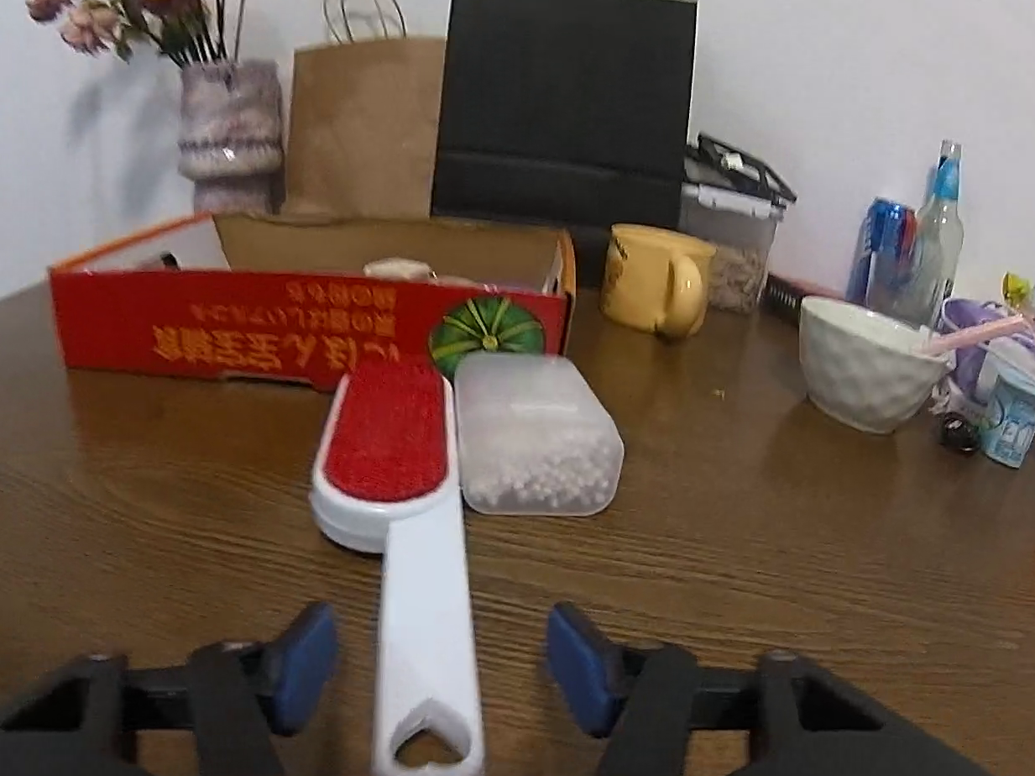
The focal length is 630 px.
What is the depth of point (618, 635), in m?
0.200
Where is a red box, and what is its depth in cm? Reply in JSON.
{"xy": [206, 295], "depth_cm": 32.3}
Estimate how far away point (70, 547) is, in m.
0.218
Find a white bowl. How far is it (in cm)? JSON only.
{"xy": [863, 367], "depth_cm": 33.2}
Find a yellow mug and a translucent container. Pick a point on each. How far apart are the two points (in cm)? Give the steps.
Yellow mug: at (653, 269), depth ≈ 47.2 cm
Translucent container: at (541, 447), depth ≈ 24.1 cm
Difference in the image plane ≈ 20.3 cm
Depth difference = 47.2 − 24.1 = 23.1 cm
Straight-line distance = √(difference in the image plane² + depth difference²) = √(20.3² + 23.1²) = 30.8 cm
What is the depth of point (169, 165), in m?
0.785
